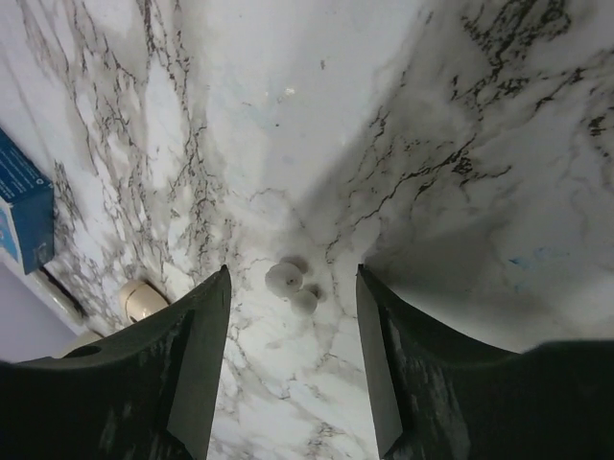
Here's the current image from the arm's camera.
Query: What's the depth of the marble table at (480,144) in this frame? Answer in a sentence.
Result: It's roughly 9.7 centimetres from the lens.
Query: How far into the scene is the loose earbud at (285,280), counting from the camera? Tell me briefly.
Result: Close to 17.2 centimetres.
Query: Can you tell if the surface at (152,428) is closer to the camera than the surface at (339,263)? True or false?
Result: true
